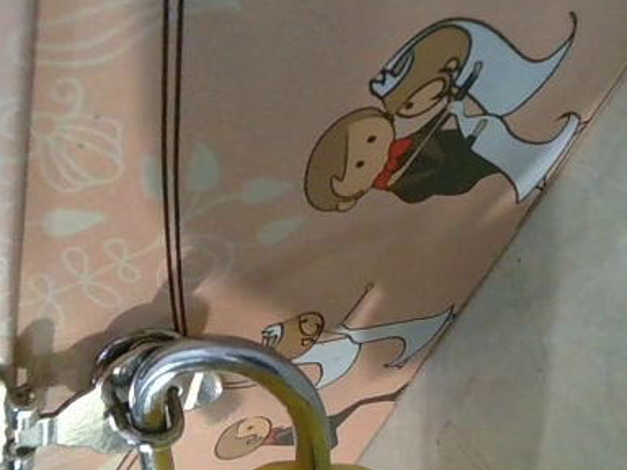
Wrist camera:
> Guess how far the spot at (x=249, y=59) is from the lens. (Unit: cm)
6.3 cm
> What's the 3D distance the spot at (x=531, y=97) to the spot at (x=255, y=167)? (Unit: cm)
3.6 cm
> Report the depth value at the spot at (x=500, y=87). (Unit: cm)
7.7 cm
